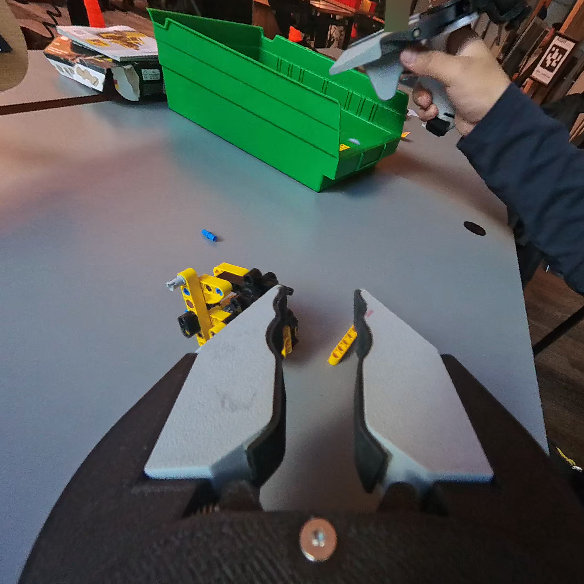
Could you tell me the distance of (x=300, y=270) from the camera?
0.288m

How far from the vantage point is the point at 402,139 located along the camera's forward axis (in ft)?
2.245

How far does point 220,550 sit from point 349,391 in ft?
0.552

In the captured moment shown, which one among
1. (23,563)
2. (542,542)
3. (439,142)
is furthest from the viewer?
(439,142)

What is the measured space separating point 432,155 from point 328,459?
2.233 ft

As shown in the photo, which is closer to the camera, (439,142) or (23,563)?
(23,563)

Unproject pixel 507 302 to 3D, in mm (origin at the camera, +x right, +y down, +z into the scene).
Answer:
(235, 13, 319)

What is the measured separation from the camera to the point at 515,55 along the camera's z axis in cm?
205.2

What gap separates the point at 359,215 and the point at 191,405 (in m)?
0.354

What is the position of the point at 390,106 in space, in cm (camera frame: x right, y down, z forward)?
(15.1, -27.3, 48.4)

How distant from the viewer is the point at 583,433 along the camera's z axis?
1.119 metres

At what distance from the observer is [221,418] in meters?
0.074

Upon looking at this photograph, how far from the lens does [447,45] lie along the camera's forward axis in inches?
13.78

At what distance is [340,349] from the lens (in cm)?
22.1

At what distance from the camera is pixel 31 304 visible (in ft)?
0.687

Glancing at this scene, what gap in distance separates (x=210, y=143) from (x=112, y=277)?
274 mm

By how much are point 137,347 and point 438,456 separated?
0.614 ft

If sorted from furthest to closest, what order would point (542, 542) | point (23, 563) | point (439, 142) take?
1. point (439, 142)
2. point (23, 563)
3. point (542, 542)

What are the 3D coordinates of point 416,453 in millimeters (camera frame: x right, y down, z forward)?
(27, 34, 61)

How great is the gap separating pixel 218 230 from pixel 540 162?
349mm

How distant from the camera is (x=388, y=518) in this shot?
0.047 m

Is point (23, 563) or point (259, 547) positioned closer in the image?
point (259, 547)
